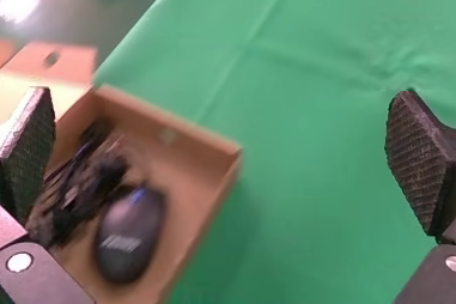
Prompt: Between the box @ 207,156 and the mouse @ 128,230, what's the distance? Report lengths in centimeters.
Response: The distance is about 11.6 centimeters.

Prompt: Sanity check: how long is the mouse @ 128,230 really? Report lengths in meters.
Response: I'd put the mouse @ 128,230 at 0.094 meters.

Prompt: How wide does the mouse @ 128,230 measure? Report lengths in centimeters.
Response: It's about 5.6 centimeters across.

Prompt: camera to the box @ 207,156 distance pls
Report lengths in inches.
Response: Approximately 21.6 inches.

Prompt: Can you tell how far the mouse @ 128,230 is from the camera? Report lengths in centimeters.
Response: It's roughly 48.1 centimeters from the lens.

